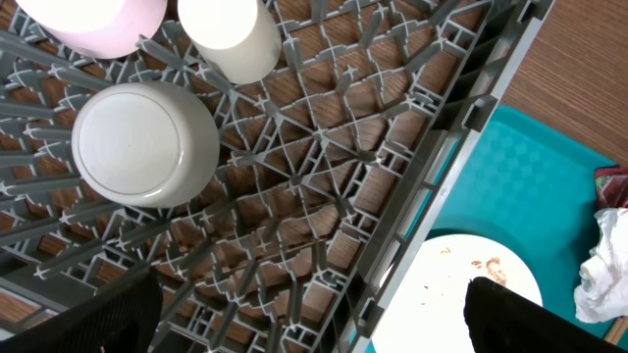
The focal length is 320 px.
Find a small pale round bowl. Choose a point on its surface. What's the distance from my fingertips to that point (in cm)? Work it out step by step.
Where the fingertips would meet: pixel (311, 290), depth ≈ 9.5 cm
Small pale round bowl: pixel (144, 131), depth ≈ 25.0 cm
Ahead = object depth − fingertip depth = 25.0 − 9.5 = 15.5 cm
Right of the fingertips ≈ -13.3 cm
Down from the fingertips ≈ -6.9 cm
Distance = √(ahead² + right² + down²) = √(15.5² + (-13.3)² + (-6.9)²) = 21.6 cm
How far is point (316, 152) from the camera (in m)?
0.340
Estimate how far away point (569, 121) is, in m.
0.348
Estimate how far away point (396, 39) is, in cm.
32.8
